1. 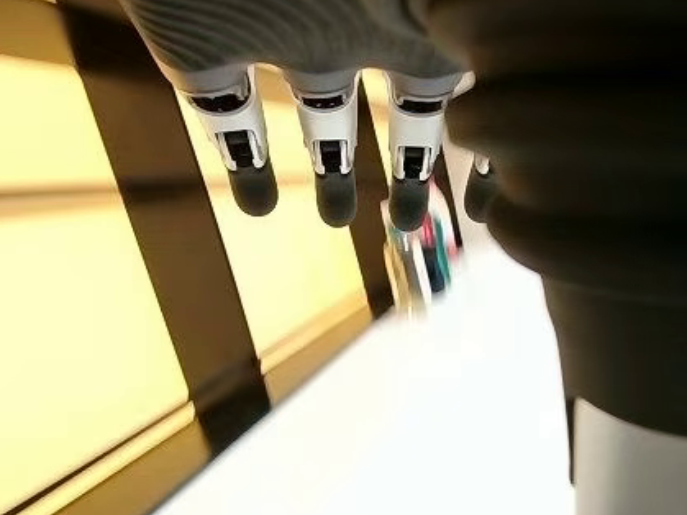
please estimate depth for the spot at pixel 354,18 84 mm.
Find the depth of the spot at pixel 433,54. The camera is 98 mm from the spot at pixel 433,54.
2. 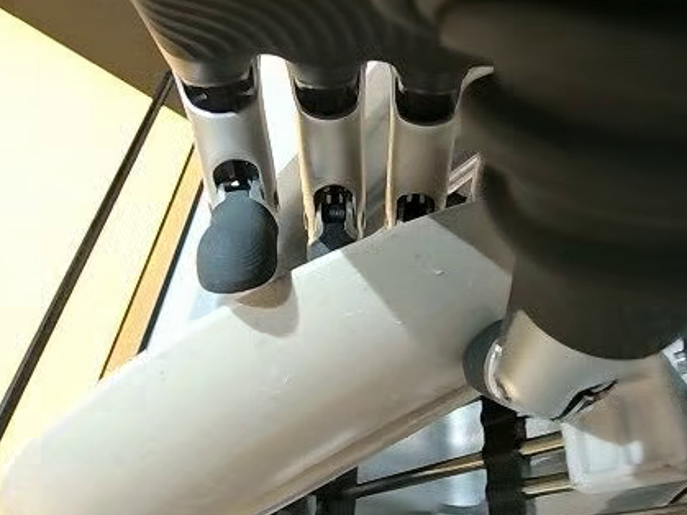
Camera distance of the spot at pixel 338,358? Maybe 117 mm.
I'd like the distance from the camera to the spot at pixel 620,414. 150 mm, roughly.
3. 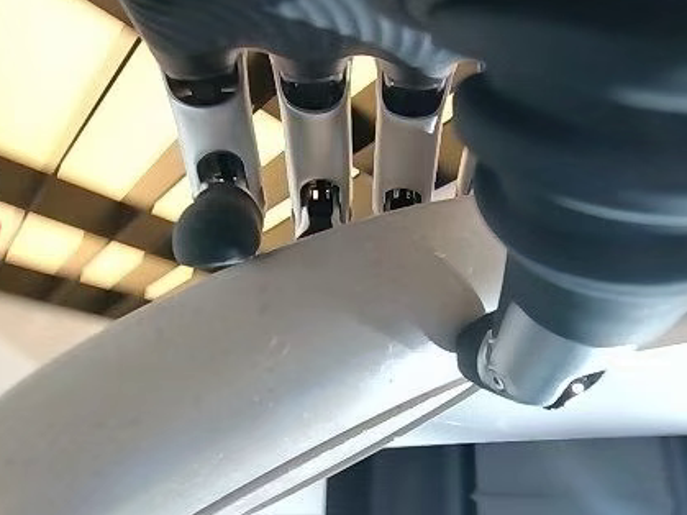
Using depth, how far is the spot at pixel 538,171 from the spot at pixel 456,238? Somewhere around 67 mm.
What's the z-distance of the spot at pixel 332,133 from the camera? Its depth is about 150 mm.
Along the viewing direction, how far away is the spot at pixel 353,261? It's about 123 mm away.
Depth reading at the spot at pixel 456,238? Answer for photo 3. 128 mm from the camera.
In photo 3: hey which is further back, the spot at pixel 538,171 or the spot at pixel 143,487 I'd go with the spot at pixel 143,487.
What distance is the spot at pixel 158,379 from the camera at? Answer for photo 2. That's 118 mm.
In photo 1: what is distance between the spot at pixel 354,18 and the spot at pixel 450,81 Roughly 58 mm in a straight line.
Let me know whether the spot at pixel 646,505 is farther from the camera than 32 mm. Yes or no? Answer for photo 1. Yes
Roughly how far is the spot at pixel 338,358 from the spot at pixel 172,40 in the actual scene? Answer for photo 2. That's roughly 71 mm.
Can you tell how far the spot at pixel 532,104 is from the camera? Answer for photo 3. Close to 59 mm.
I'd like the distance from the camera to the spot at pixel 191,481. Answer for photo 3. I'd estimate 116 mm.
